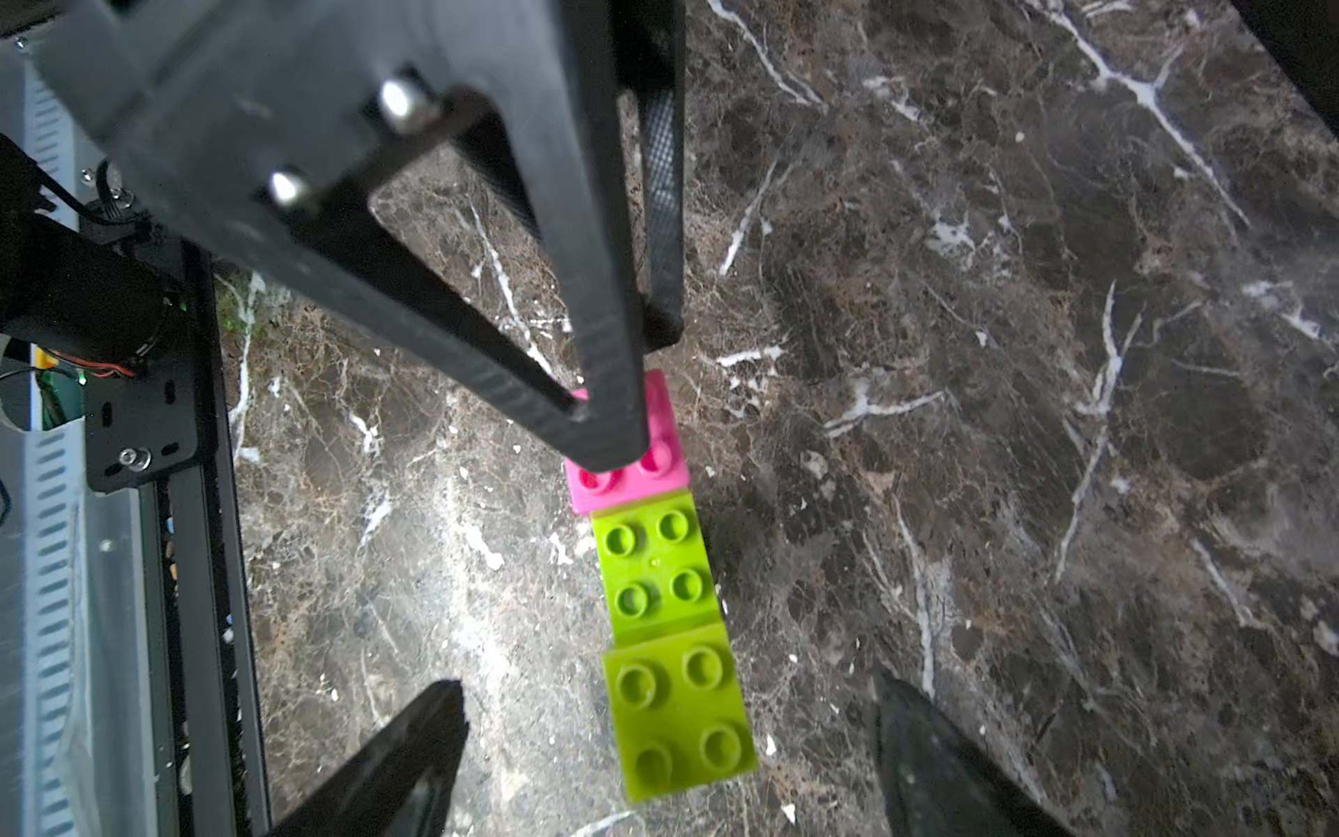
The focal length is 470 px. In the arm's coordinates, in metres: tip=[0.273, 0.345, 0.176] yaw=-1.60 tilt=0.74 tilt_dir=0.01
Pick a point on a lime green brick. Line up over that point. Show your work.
Lime green brick: pixel (676, 702)
Spot straight below the gripper: (669, 681)
Gap right in the image ≈ 0.002 m
Gap up in the image ≈ -0.004 m
Image right, in the arm's axes = (cos(yaw), sin(yaw)) = (cos(-1.60), sin(-1.60)) = (-0.029, -1.000)
Image up, in the arm's axes = (-sin(yaw), cos(yaw)) = (1.000, -0.029)
Move = gap right × image right + gap up × image up = 0.002 × (-0.029, -1.000) + (-0.004) × (1.000, -0.029) = (-0.004, -0.002) m
New position = tip + move = (0.273, 0.345) + (-0.004, -0.002) = (0.269, 0.343) m
Length of the move = √((-0.004)² + (-0.002)²) = 0.004 m
Lined up already (within 0.02 m)? 0.004 < 0.02, so yes
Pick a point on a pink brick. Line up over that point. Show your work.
Pink brick: pixel (657, 475)
Spot straight below the gripper: (669, 681)
Gap right in the image ≈ -0.002 m
Gap up in the image ≈ 0.045 m
Image right, in the arm's axes = (cos(yaw), sin(yaw)) = (cos(-1.60), sin(-1.60)) = (-0.029, -1.000)
Image up, in the arm's axes = (-sin(yaw), cos(yaw)) = (1.000, -0.029)
Move = gap right × image right + gap up × image up = -0.002 × (-0.029, -1.000) + 0.045 × (1.000, -0.029) = (0.045, 0.001) m
New position = tip + move = (0.273, 0.345) + (0.045, 0.001) = (0.318, 0.346) m
Length of the move = √(0.045² + 0.001²) = 0.045 m
Lined up already (within 0.02 m)? 0.045 ≥ 0.02, so no
